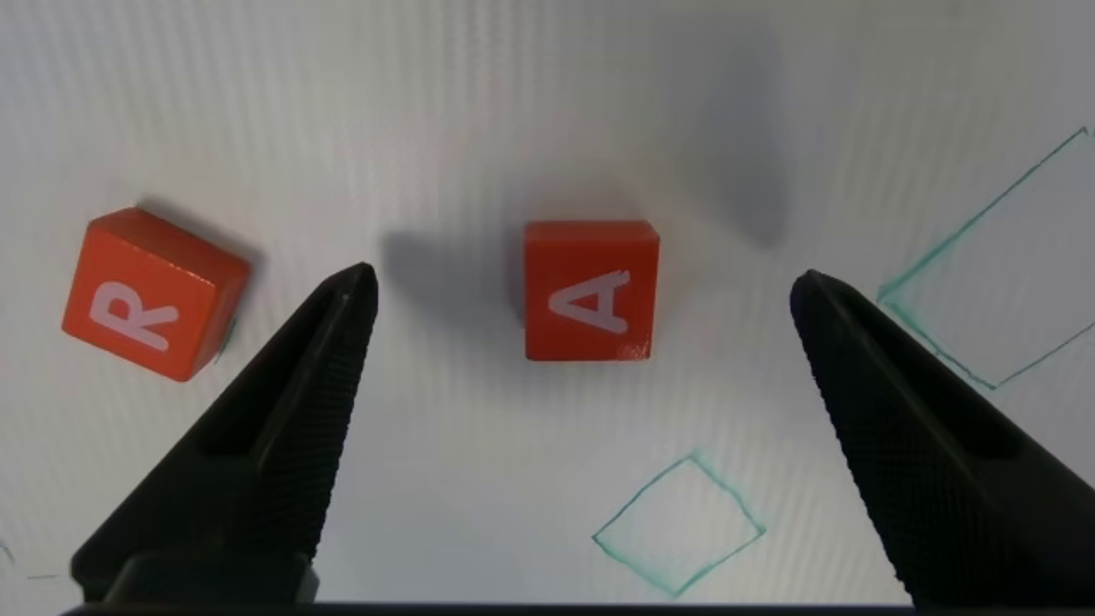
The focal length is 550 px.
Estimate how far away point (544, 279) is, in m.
0.120
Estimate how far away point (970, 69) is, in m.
0.118
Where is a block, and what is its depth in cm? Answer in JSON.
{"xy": [589, 293], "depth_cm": 12.1}
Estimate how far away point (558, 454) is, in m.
0.158
